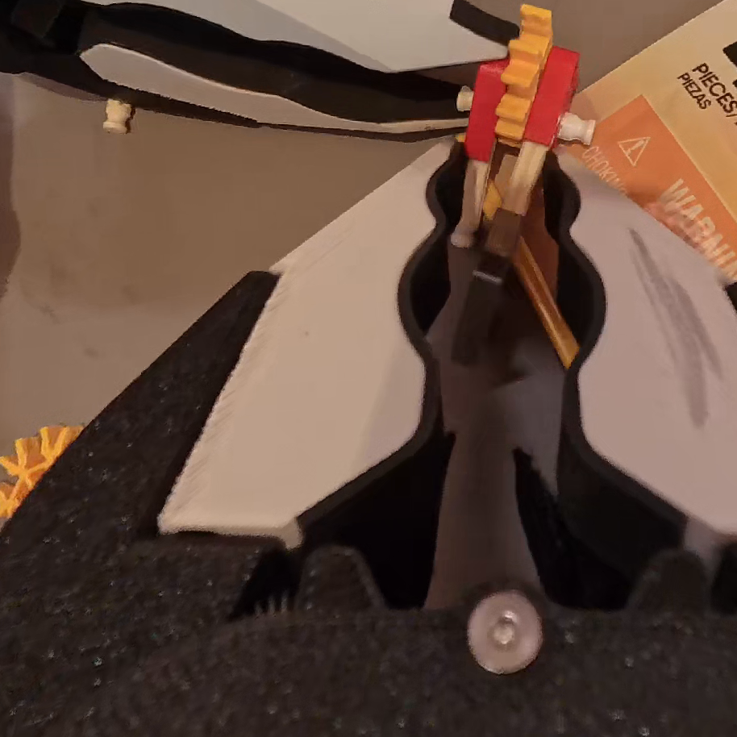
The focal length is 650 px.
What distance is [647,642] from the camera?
54 millimetres

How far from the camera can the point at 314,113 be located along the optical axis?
0.497 feet

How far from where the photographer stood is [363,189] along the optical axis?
0.167m

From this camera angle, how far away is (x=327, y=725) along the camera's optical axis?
0.055 m

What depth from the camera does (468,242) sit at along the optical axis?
0.491ft

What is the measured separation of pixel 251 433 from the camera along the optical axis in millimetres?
80

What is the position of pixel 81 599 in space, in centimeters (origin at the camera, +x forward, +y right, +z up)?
(7.0, -2.3, -1.8)

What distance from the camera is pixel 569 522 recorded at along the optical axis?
84mm

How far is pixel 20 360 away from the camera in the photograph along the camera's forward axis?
0.209 m

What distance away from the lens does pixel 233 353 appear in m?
0.089
